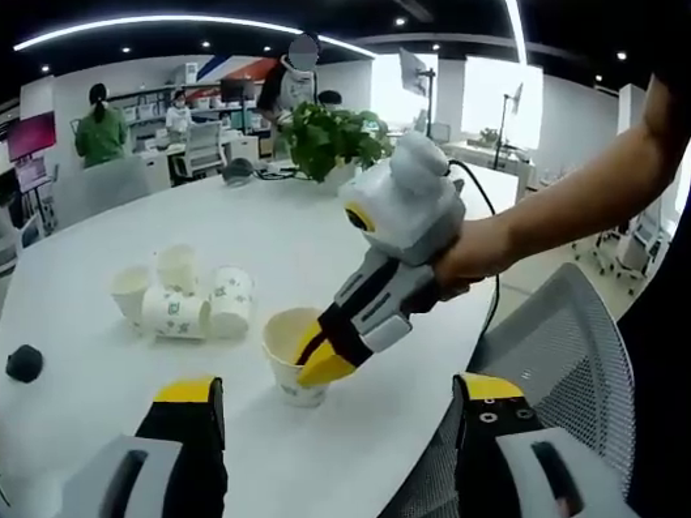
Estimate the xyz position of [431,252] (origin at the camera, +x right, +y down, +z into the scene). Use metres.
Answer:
(0.060, -0.004, 0.186)

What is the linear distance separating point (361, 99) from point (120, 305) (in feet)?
20.830

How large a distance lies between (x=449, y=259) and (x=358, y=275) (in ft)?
0.270

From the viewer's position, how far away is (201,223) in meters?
0.670

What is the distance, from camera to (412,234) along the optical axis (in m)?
0.176

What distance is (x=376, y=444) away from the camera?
0.749ft

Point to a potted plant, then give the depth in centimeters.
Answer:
[325, 137], 74.2 centimeters

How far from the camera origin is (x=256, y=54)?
185.16 inches

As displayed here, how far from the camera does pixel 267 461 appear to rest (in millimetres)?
204

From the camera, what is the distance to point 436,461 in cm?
21.4

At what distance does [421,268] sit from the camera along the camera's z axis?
18.8 centimetres

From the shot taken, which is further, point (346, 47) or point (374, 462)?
point (346, 47)

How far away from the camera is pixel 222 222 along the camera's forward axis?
2.218ft

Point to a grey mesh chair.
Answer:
(567, 355)

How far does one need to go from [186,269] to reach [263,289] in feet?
0.436

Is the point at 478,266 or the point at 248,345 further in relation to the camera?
the point at 248,345

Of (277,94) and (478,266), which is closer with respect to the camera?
(478,266)

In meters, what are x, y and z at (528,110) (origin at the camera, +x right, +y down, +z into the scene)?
(3.568, -2.817, 3.892)

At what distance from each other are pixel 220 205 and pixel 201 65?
5.730 m
